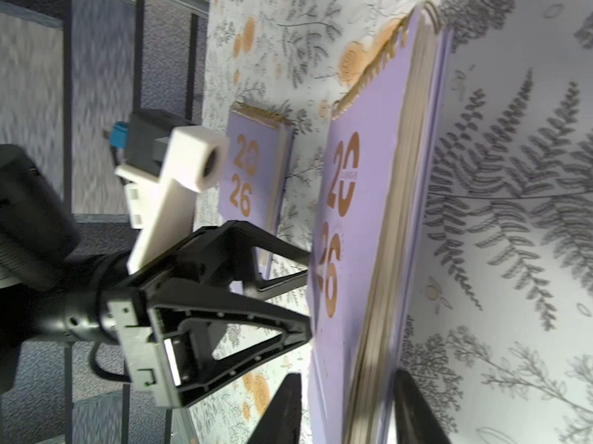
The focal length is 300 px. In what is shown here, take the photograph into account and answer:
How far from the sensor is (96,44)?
0.55m

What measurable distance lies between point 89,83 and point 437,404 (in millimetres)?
662

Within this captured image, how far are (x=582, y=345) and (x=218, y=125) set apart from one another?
0.49 meters

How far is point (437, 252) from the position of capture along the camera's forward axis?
154mm

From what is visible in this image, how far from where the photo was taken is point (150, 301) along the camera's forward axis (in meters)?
0.16

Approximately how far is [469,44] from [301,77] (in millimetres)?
166

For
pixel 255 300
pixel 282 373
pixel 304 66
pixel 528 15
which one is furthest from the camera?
pixel 282 373

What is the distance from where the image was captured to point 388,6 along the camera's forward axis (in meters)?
0.19

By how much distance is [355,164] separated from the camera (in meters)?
0.15

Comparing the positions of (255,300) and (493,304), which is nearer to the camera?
(493,304)

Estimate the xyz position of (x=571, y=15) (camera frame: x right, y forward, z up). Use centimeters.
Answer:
(10.9, 10.3, 7.7)

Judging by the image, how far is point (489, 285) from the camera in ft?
0.43

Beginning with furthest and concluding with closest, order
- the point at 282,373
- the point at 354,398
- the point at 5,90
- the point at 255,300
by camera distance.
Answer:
1. the point at 5,90
2. the point at 282,373
3. the point at 255,300
4. the point at 354,398

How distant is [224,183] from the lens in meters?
0.41

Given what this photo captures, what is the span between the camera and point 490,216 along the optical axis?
0.13 m

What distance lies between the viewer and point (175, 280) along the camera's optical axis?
17.4 cm

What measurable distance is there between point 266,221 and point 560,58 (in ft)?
0.83

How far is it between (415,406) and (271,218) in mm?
247

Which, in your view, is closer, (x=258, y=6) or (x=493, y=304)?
(x=493, y=304)

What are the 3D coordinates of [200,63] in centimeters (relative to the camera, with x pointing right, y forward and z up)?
(-18.3, 62.9, 29.4)

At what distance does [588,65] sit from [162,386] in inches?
9.40

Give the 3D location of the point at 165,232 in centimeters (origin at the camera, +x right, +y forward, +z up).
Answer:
(-7.8, 19.9, -0.6)

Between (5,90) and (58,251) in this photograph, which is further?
(5,90)
